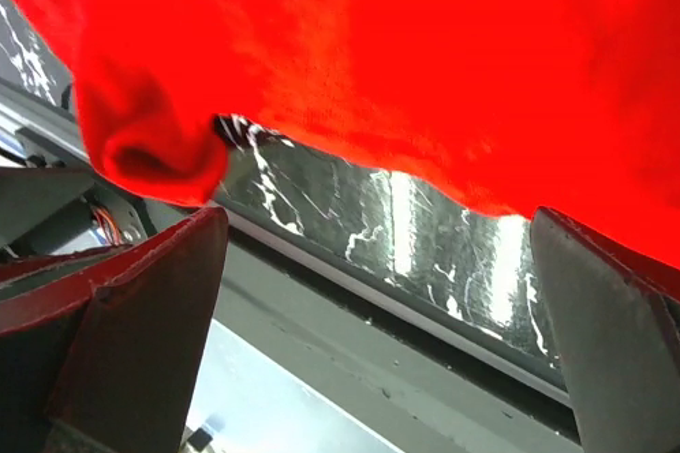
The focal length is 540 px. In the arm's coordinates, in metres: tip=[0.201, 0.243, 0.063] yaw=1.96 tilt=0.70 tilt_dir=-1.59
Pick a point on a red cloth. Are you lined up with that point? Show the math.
Red cloth: pixel (529, 12)
Spot straight below the gripper: (468, 141)
Offset right in the image ~ 0.016 m
Offset up in the image ~ 0.049 m
Image right, in the arm's axes = (cos(yaw), sin(yaw)) = (cos(1.96), sin(1.96)) = (-0.379, 0.925)
Image up, in the arm's axes = (-sin(yaw), cos(yaw)) = (-0.925, -0.379)
Move = offset right * image right + offset up * image up = 0.016 * (-0.379, 0.925) + 0.049 * (-0.925, -0.379) = (-0.051, -0.004) m
New position = tip + move = (0.201, 0.243) + (-0.051, -0.004) = (0.150, 0.239) m
Distance to move = sqrt((-0.051)**2 + (-0.004)**2) = 0.051 m
Lined up (within 0.02 m)? 0.051 >= 0.02, so no
